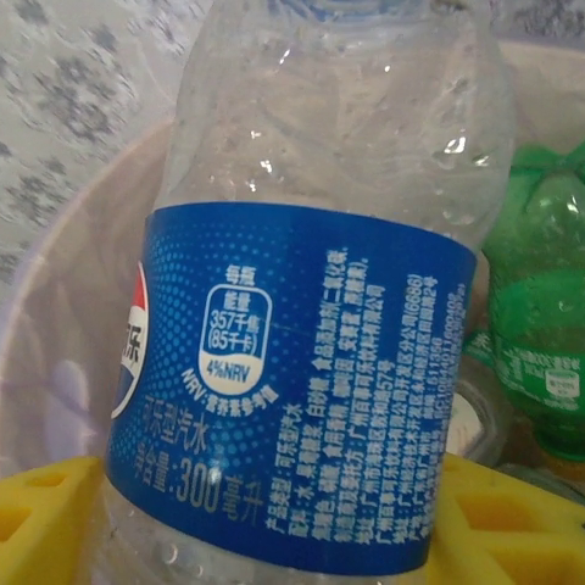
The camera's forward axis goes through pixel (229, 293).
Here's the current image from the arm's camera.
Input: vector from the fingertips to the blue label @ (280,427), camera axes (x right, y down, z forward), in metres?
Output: [0.005, -0.020, -0.038]
